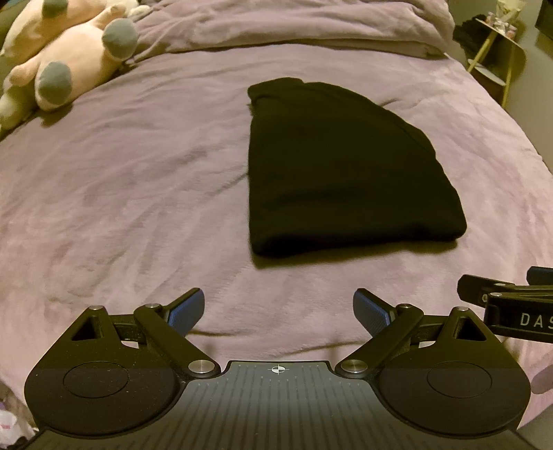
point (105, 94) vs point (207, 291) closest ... Point (207, 291)
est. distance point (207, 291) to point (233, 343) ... 4.9 cm
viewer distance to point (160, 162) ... 29.6 cm
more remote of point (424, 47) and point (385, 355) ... Point (424, 47)
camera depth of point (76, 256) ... 22.6 cm
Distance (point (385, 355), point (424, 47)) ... 83.5 cm
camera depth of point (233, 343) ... 18.7 cm
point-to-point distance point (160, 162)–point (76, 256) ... 15.5 cm
